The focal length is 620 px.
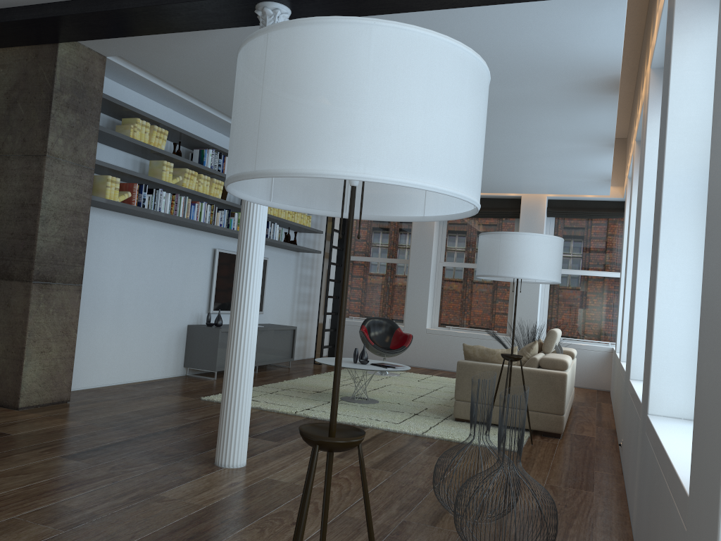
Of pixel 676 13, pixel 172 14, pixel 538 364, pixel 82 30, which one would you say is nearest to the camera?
pixel 676 13

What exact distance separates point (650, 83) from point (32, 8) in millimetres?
4557

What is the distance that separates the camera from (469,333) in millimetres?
10416

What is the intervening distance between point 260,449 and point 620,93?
20.9 ft

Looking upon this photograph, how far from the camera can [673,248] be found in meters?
2.91

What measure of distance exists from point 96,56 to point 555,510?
16.3ft

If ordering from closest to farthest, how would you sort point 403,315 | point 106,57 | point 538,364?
point 106,57 → point 538,364 → point 403,315

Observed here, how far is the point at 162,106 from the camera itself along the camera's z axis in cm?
677

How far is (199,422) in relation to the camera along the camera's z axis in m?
4.99

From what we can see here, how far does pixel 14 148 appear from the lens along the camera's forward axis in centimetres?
506

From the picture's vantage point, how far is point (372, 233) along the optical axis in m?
11.6

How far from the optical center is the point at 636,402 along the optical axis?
145 inches

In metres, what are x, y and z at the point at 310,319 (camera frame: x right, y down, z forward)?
(-0.84, 0.83, 10.60)

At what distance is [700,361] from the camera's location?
151 cm

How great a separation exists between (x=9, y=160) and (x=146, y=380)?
9.14 feet

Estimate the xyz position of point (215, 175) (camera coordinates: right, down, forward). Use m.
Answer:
(-1.68, -1.09, 7.20)

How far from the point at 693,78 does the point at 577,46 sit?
1.62 metres

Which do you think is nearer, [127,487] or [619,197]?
[127,487]

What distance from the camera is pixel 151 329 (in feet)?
22.4

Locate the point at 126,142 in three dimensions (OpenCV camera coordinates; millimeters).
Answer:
(-2193, -1197, 5848)

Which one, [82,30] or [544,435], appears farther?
[544,435]

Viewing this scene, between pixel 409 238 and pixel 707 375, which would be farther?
pixel 409 238

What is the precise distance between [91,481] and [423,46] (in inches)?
117
